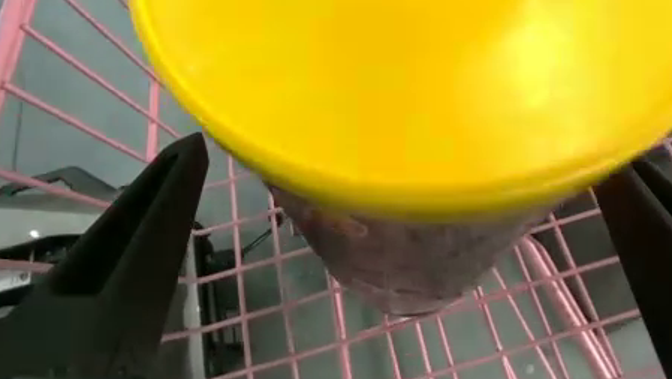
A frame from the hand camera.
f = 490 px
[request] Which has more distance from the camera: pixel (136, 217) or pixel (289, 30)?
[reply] pixel (136, 217)
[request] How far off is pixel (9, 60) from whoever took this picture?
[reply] ~0.164 meters
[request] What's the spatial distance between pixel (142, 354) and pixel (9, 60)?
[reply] ~0.125 meters
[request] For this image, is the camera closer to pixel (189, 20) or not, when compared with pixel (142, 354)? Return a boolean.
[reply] true
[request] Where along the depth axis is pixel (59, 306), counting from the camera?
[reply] ~0.080 meters
